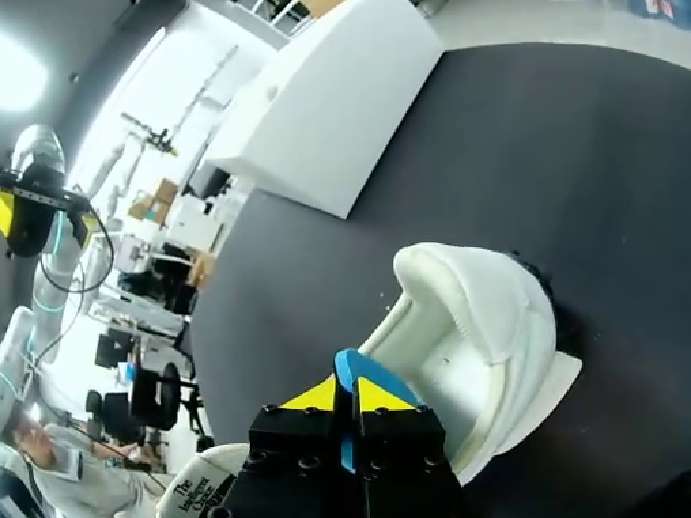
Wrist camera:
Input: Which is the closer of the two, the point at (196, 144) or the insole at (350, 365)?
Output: insole at (350, 365)
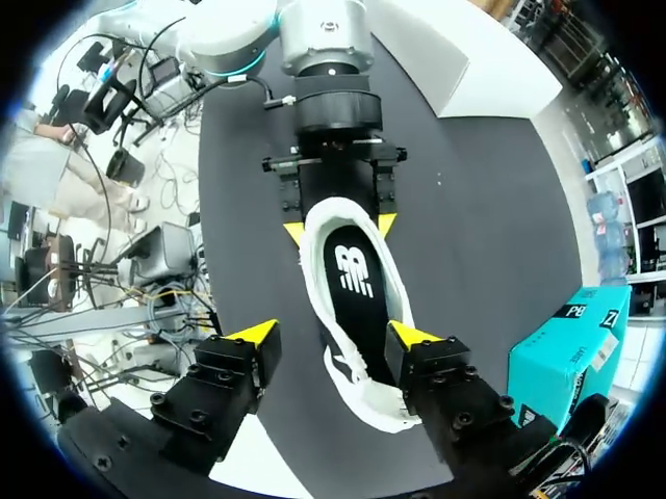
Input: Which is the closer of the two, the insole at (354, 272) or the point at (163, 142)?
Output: insole at (354, 272)
